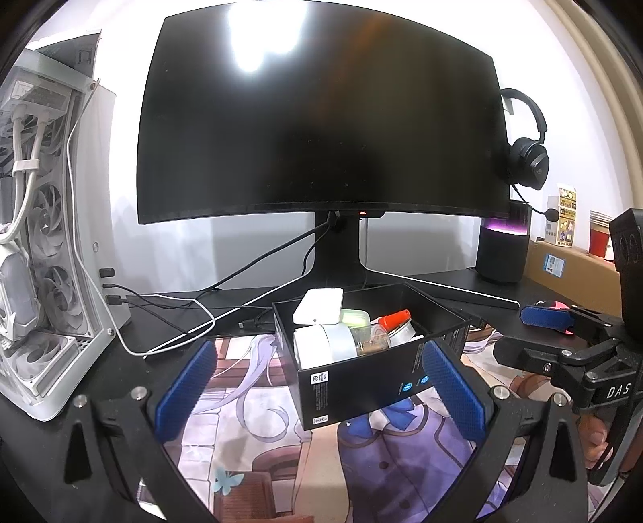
Which of the surface at column 191, row 201 and the surface at column 396, row 361 is at the greater distance from the camera?

surface at column 191, row 201

farther from camera: the dark speaker at column 502, row 250 or the printed desk mat at column 249, row 435?

dark speaker

Which is farther away in this picture, the white tape roll at column 322, row 342 or the pale green case at column 356, row 318?

pale green case

How far away from the viewer does the curved monitor at column 318, row 121 sit (m)? Roughly is fine. Digits only.

0.27

From this vantage point, how far off is the orange-capped tube at column 396, row 320 (m)? Roughly is fine. Digits only.

0.25

What depth would a depth sensor at the camera report for the open black box at column 362, row 374 (m)? Roughly is fine. Digits only.

0.17

Would you say the surface at column 399, row 217 sits under 1.4 metres away from the camera?

yep

Next: the surface at column 291, row 473 or the surface at column 371, row 63, which is closer to the camera?

surface at column 291, row 473

